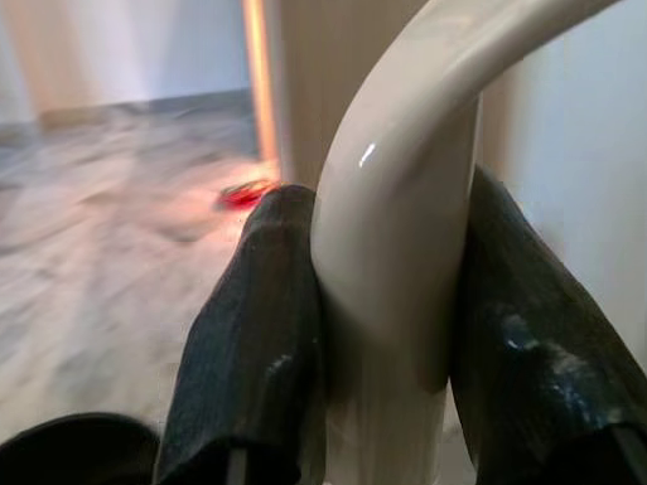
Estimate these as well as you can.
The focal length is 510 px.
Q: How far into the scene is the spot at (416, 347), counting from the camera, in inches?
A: I'd estimate 2.8in.
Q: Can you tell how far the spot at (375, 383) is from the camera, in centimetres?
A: 7.2cm or so.
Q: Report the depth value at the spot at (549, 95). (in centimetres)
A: Maybe 81.6cm.
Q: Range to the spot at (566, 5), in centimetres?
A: I'd say 7.2cm.
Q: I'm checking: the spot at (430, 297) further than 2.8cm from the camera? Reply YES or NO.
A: YES
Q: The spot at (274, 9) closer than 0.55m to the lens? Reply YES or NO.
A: NO
